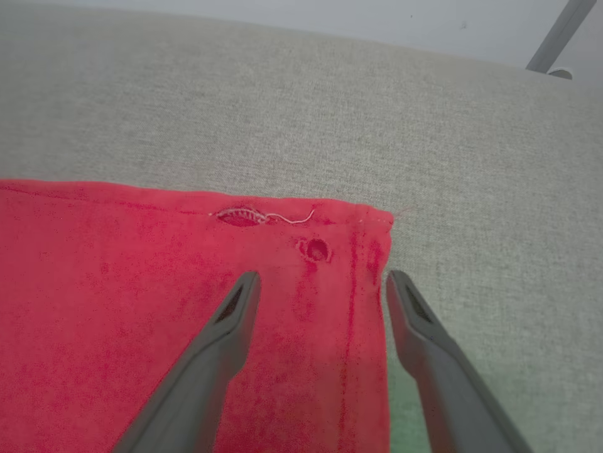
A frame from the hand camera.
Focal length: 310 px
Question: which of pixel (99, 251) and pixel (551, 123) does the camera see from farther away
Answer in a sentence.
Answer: In this photo, of pixel (99, 251) and pixel (551, 123), the more distant one is pixel (551, 123).

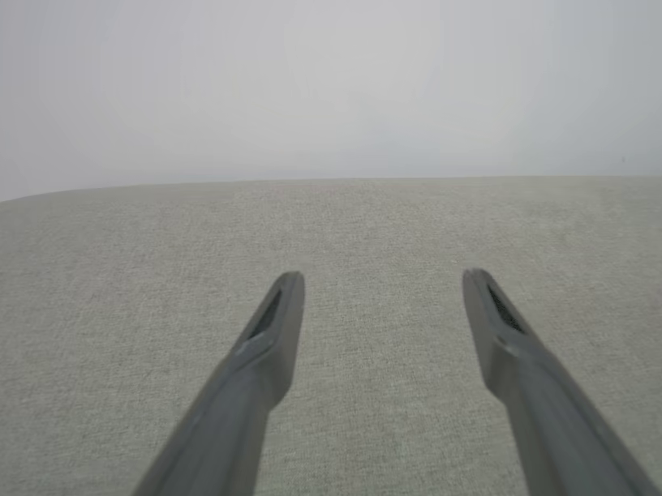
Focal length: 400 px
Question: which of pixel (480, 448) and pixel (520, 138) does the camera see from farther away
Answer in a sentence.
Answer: In this photo, of pixel (480, 448) and pixel (520, 138), the more distant one is pixel (520, 138).

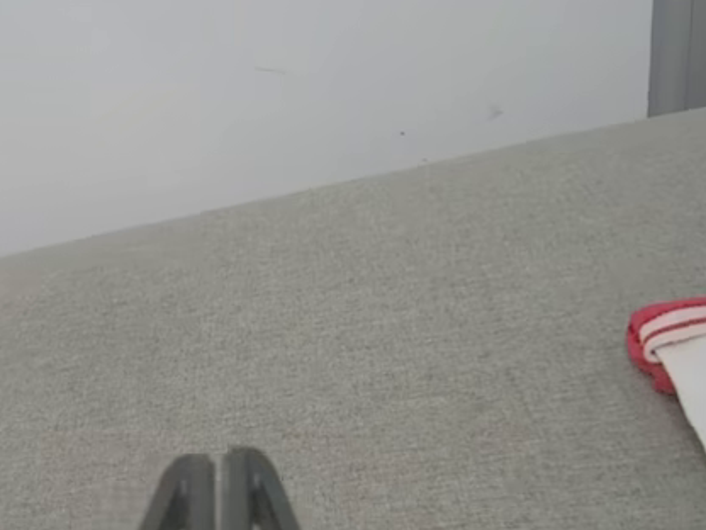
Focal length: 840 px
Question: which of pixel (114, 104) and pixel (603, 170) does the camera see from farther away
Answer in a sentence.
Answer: In this photo, of pixel (114, 104) and pixel (603, 170), the more distant one is pixel (114, 104).

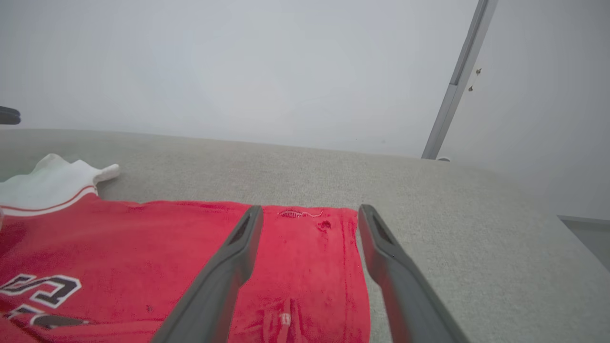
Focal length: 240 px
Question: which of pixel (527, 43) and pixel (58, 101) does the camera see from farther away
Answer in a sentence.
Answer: In this photo, of pixel (527, 43) and pixel (58, 101), the more distant one is pixel (58, 101).

